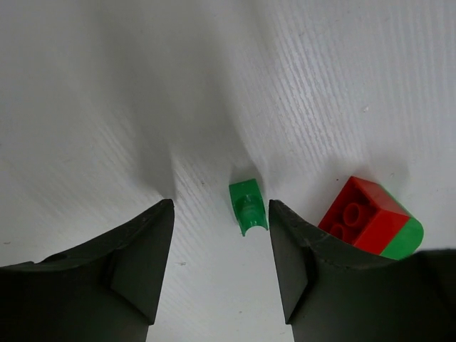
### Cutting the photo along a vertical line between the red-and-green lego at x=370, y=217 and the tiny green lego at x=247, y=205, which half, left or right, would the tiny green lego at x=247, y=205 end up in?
left

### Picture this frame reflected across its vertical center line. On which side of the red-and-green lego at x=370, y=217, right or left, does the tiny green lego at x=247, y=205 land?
right

